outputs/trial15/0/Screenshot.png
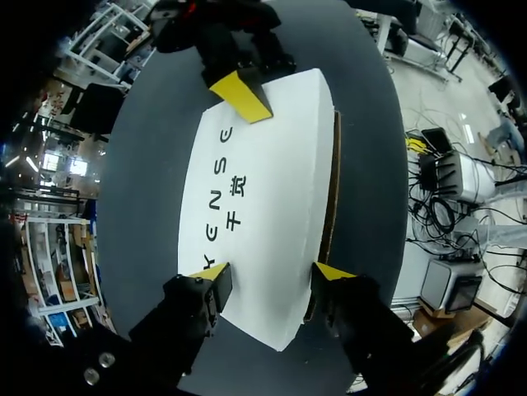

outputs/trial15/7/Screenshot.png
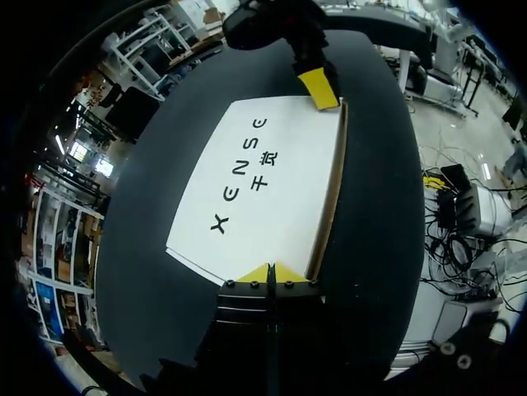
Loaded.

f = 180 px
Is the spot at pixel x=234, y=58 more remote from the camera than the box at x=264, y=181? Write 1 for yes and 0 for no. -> 1
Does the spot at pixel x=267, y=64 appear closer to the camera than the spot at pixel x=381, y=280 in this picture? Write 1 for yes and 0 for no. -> 0
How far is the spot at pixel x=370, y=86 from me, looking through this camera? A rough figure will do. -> About 194 mm.
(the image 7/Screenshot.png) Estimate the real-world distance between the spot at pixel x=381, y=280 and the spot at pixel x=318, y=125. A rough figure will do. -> About 154 mm.
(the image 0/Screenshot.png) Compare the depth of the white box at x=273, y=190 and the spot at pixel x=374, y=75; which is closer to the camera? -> The white box at x=273, y=190.
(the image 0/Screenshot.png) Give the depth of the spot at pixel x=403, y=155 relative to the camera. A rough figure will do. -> About 152 mm.
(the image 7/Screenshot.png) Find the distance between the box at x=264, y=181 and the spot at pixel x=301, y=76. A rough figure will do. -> About 101 mm.
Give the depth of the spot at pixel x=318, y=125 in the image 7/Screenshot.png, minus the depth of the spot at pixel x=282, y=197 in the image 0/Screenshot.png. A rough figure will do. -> 45 mm.
